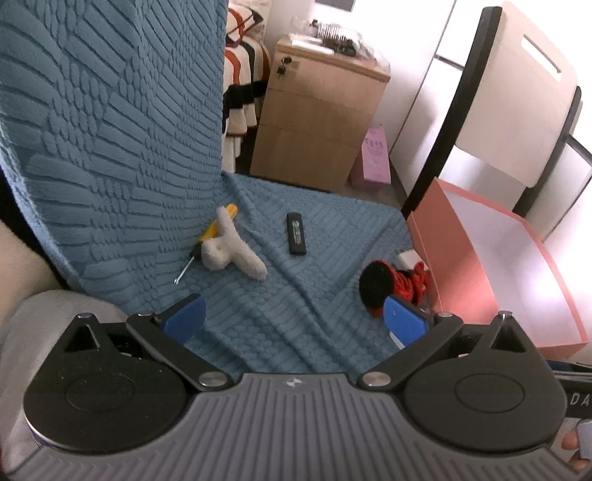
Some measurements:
(1) Any chair in view? Write 1 for yes and 0 for no.
Solution: 1
(2) Where in the image do you see a screwdriver, and how far from the camera (in centimetres)? (Use "unknown" if it's out of view.)
Solution: 210,232, 38.9 centimeters
(3) Measure the straight-line distance from the pink box at pixel 462,273 to the surface at 115,31. Answer in centimetres. (Use "unknown" if it's out of view.)
Solution: 46.8
(4) need distance the surface at 361,47 to the surface at 460,241
Answer in centimetres.
Solution: 95.6
